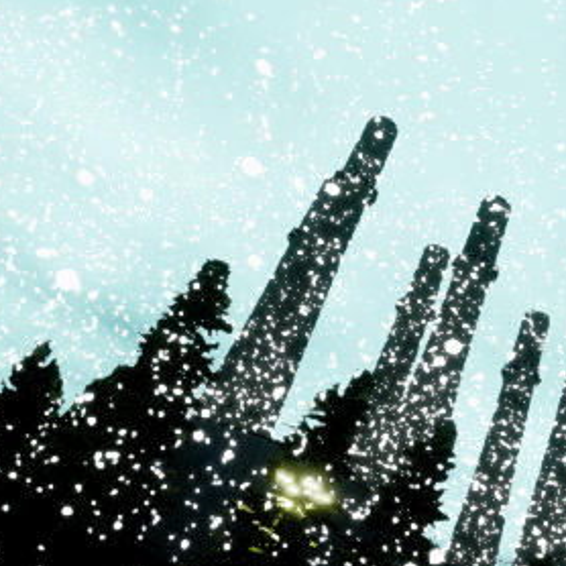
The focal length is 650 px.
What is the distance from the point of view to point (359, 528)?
34.2 metres

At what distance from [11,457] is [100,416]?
8953 millimetres

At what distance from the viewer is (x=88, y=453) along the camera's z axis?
1152 inches

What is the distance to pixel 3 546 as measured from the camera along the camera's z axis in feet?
54.5

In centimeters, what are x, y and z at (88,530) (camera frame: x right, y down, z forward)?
(-487, 644, 1629)

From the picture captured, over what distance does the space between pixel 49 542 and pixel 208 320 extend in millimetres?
17763

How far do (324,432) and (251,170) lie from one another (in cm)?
2553

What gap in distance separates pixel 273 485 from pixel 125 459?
316 inches

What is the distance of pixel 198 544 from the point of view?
31.7 meters

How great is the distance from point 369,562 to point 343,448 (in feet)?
18.8

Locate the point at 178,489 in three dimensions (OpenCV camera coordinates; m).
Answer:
(-5.06, 10.52, 31.59)

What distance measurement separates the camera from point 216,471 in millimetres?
34002

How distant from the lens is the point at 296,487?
89.1 feet

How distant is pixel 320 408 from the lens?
29868mm

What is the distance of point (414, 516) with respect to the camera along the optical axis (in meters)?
29.7

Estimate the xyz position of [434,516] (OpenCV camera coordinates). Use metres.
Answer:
(7.45, 11.61, 30.11)

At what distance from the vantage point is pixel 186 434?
119 ft

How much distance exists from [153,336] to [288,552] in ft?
43.2
